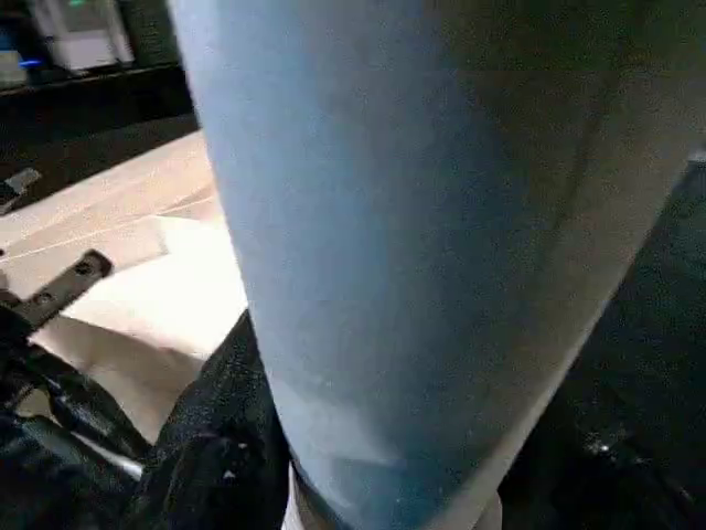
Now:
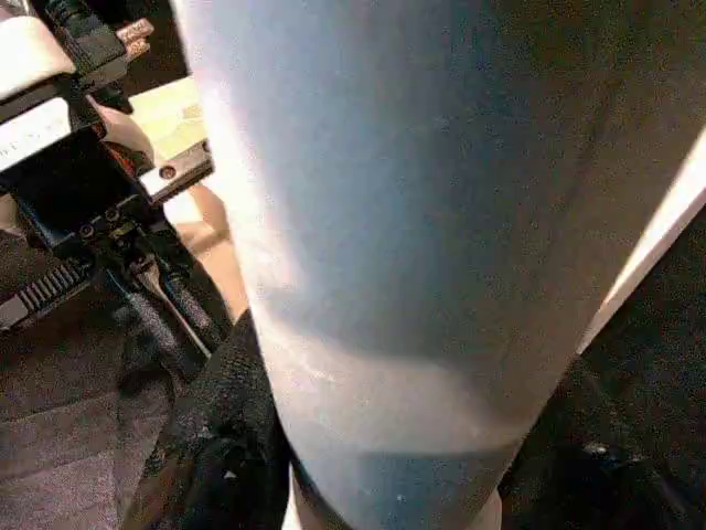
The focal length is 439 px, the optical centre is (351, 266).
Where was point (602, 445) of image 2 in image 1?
on the gripper
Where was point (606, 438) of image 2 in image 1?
on the gripper
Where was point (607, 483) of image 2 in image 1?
on the gripper
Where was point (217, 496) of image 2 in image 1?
on the gripper
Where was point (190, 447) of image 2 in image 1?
on the gripper
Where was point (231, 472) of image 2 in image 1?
on the gripper
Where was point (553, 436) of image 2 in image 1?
on the gripper
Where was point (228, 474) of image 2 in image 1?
on the gripper
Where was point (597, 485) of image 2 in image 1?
on the gripper
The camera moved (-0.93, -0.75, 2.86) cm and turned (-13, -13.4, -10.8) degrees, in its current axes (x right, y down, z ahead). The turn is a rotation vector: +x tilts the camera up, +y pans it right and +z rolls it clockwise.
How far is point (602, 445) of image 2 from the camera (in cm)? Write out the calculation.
Same point in image 1: it moves with the camera, so can't triangulate
Depth ≈ 6.8 cm
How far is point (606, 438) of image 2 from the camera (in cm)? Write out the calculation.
Same point in image 1: it moves with the camera, so can't triangulate
Depth ≈ 6.9 cm
